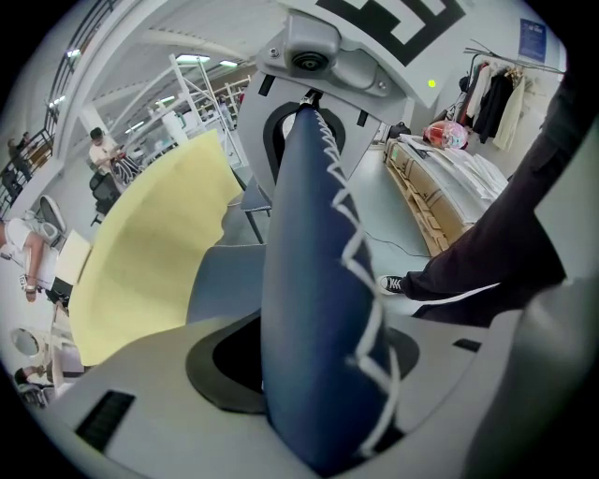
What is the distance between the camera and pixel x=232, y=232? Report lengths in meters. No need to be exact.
1.17 m.
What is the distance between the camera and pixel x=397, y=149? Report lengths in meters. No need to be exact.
1.07 m.
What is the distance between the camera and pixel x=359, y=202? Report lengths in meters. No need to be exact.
1.14 m.
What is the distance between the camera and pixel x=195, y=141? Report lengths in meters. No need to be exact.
0.56 m.
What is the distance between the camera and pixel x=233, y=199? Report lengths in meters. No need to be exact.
0.88 m.
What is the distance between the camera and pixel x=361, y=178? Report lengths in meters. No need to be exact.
1.31 m.
